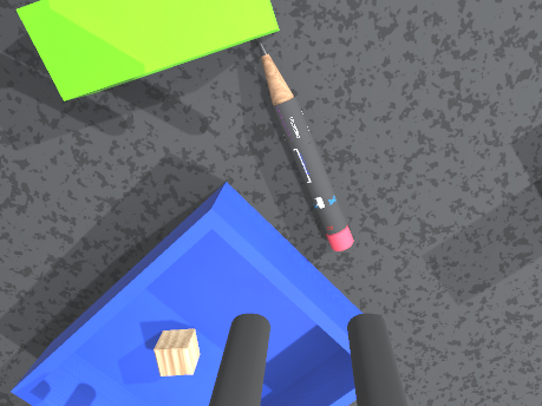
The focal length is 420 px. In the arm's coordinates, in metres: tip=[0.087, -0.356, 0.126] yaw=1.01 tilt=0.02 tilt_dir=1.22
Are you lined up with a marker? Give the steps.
Marker: pixel (306, 156)
Going straight down, the gripper lands at: (306, 205)
Gap right in the image ≈ 0.000 m
Gap up in the image ≈ 0.036 m
Image right, in the arm's axes = (cos(yaw), sin(yaw)) = (cos(1.01), sin(1.01)) = (0.532, 0.847)
Image up, in the arm's axes = (-sin(yaw), cos(yaw)) = (-0.847, 0.532)
Move = gap right × image right + gap up × image up = 0.000 × (0.532, 0.847) + 0.036 × (-0.847, 0.532) = (-0.030, 0.019) m
Goal = tip + move = (0.087, -0.356) + (-0.030, 0.019) = (0.057, -0.337) m
Length of the move = √((-0.030)² + 0.019²) = 0.036 m
Lined up (within 0.02 m)? 0.036 ≥ 0.02, so no
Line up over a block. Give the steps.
Block: pixel (177, 352)
Going straight down, the gripper lands at: (306, 205)
Gap right in the image ≈ -0.080 m
Gap up in the image ≈ -0.088 m
Image right, in the arm's axes = (cos(yaw), sin(yaw)) = (cos(1.01), sin(1.01)) = (0.532, 0.847)
Image up, in the arm's axes = (-sin(yaw), cos(yaw)) = (-0.847, 0.532)
Move = gap right × image right + gap up × image up = -0.080 × (0.532, 0.847) + (-0.088) × (-0.847, 0.532) = (0.032, -0.115) m
Goal = tip + move = (0.087, -0.356) + (0.032, -0.115) = (0.119, -0.471) m
Length of the move = √(0.032² + (-0.115)²) = 0.119 m
Lined up before the move (within 0.02 m)? 0.119 ≥ 0.02, so no
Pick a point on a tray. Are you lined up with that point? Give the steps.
Tray: pixel (204, 300)
Going straight down, the gripper lands at: (306, 205)
Gap right in the image ≈ -0.066 m
Gap up in the image ≈ -0.065 m
Image right, in the arm's axes = (cos(yaw), sin(yaw)) = (cos(1.01), sin(1.01)) = (0.532, 0.847)
Image up, in the arm's axes = (-sin(yaw), cos(yaw)) = (-0.847, 0.532)
Move = gap right × image right + gap up × image up = -0.066 × (0.532, 0.847) + (-0.065) × (-0.847, 0.532) = (0.020, -0.090) m
Goal = tip + move = (0.087, -0.356) + (0.020, -0.090) = (0.107, -0.446) m
Length of the move = √(0.020² + (-0.090)²) = 0.092 m
Lined up (within 0.02 m)? 0.092 ≥ 0.02, so no
